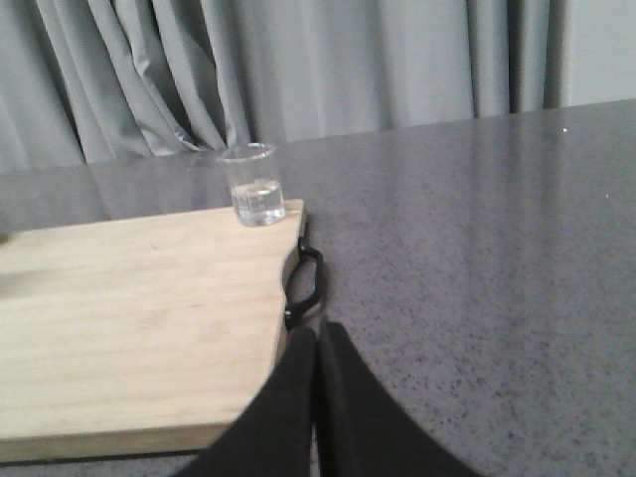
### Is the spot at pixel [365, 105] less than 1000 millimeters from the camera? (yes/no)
Yes

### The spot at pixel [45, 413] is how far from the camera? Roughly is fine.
238 millimeters

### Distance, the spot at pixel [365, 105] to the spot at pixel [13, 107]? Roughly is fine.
564 millimeters

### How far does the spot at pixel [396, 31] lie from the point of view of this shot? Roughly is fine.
698 millimeters

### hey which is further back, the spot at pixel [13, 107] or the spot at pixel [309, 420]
The spot at pixel [13, 107]

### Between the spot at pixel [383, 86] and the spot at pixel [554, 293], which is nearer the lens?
The spot at pixel [554, 293]

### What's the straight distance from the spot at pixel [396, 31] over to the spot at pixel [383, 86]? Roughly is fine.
78 millimeters

